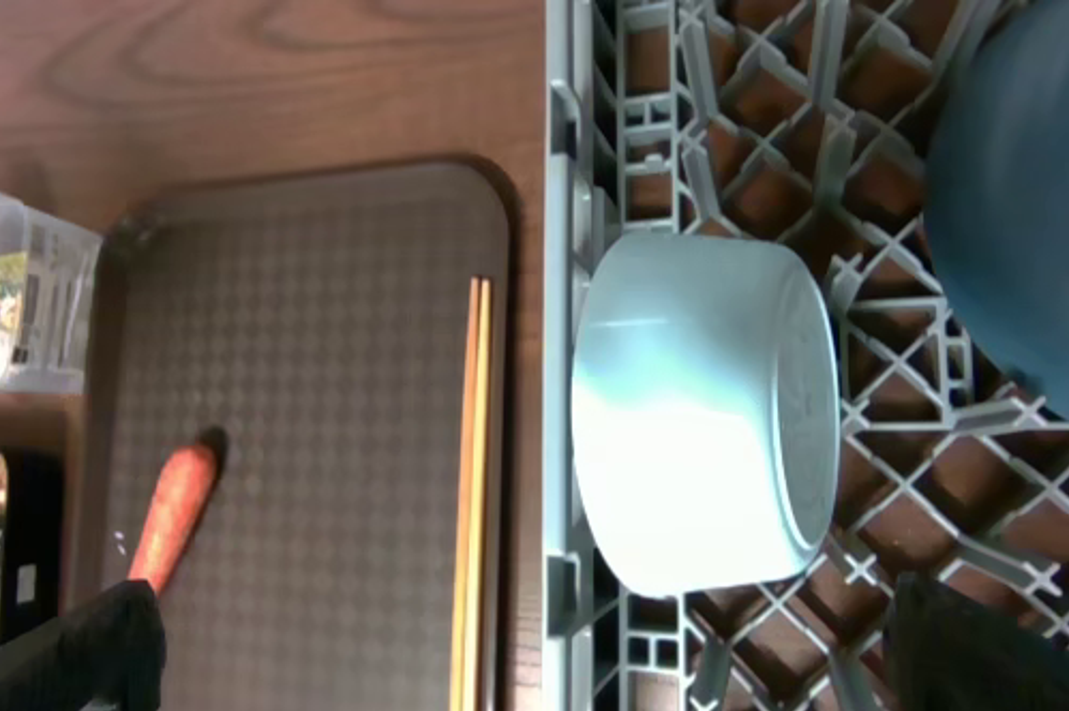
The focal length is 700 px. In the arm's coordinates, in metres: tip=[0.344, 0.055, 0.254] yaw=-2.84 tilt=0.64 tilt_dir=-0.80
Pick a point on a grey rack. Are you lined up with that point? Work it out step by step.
Grey rack: pixel (639, 140)
Spot straight below the gripper: (652, 557)
Error right in the image ≈ -0.027 m
Error up in the image ≈ 0.195 m
Image right, in the arm's axes = (cos(yaw), sin(yaw)) = (cos(-2.84), sin(-2.84)) = (-0.955, -0.297)
Image up, in the arm's axes = (-sin(yaw), cos(yaw)) = (0.297, -0.955)
Move = error right × image right + error up × image up = -0.027 × (-0.955, -0.297) + 0.195 × (0.297, -0.955) = (0.084, -0.178) m
New position = tip + move = (0.344, 0.055) + (0.084, -0.178) = (0.428, -0.123) m
Distance to move = √(0.084² + (-0.178)²) = 0.197 m
Lined up (within 0.02 m)? 0.197 ≥ 0.02, so no
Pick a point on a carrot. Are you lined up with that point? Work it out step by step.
Carrot: pixel (191, 463)
Spot straight below the gripper: (652, 557)
Error right in the image ≈ -0.301 m
Error up in the image ≈ 0.028 m
Image right, in the arm's axes = (cos(yaw), sin(yaw)) = (cos(-2.84), sin(-2.84)) = (-0.955, -0.297)
Image up, in the arm's axes = (-sin(yaw), cos(yaw)) = (0.297, -0.955)
Move = error right × image right + error up × image up = -0.301 × (-0.955, -0.297) + 0.028 × (0.297, -0.955) = (0.296, 0.063) m
New position = tip + move = (0.344, 0.055) + (0.296, 0.063) = (0.640, 0.118) m
Distance to move = √(0.296² + 0.063²) = 0.303 m
Lined up (within 0.02 m)? 0.303 ≥ 0.02, so no
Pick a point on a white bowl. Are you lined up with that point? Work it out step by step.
White bowl: pixel (705, 365)
Spot straight below the gripper: (652, 557)
Error right in the image ≈ 0.018 m
Error up in the image ≈ 0.050 m
Image right, in the arm's axes = (cos(yaw), sin(yaw)) = (cos(-2.84), sin(-2.84)) = (-0.955, -0.297)
Image up, in the arm's axes = (-sin(yaw), cos(yaw)) = (0.297, -0.955)
Move = error right × image right + error up × image up = 0.018 × (-0.955, -0.297) + 0.050 × (0.297, -0.955) = (-0.002, -0.053) m
New position = tip + move = (0.344, 0.055) + (-0.002, -0.053) = (0.342, 0.002) m
Distance to move = √((-0.002)² + (-0.053)²) = 0.053 m
Lined up (within 0.02 m)? 0.053 ≥ 0.02, so no
